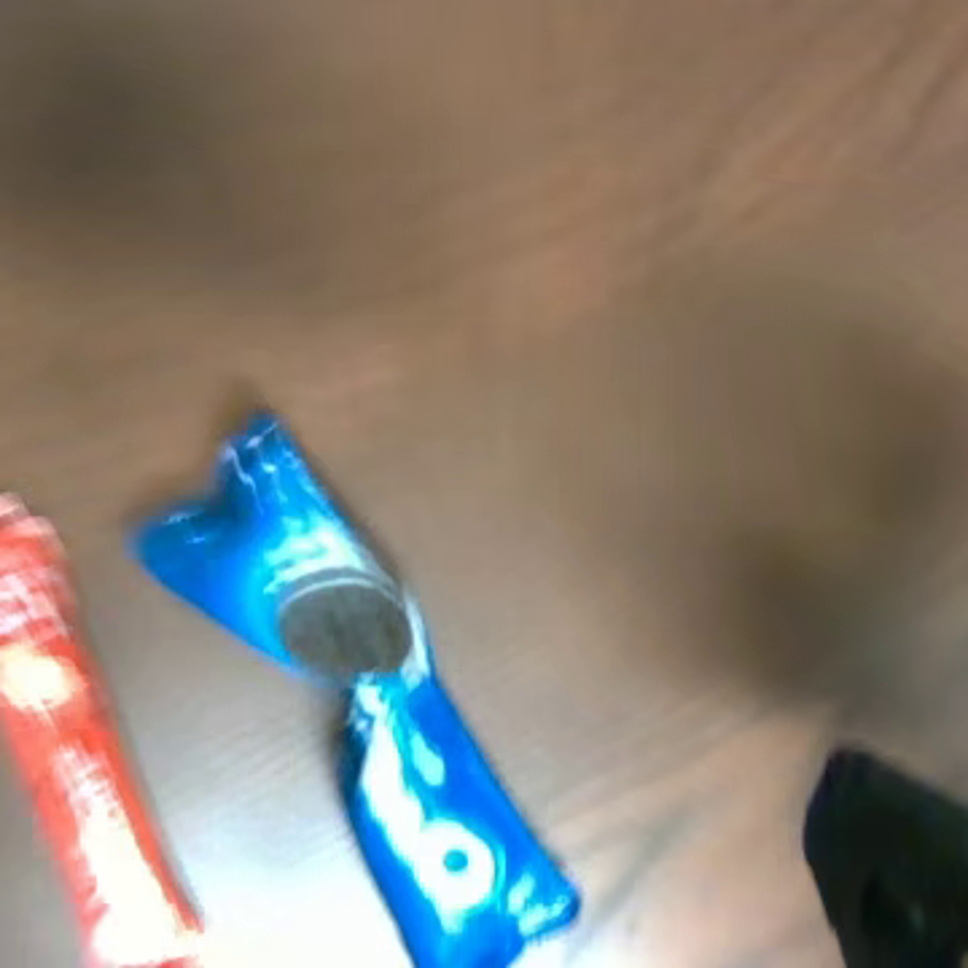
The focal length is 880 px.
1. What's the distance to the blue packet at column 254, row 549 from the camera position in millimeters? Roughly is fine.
263 millimeters
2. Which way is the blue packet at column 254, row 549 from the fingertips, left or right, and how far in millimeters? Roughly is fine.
39 millimeters left
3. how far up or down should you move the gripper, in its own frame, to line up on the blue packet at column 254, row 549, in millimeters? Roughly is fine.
61 millimeters down
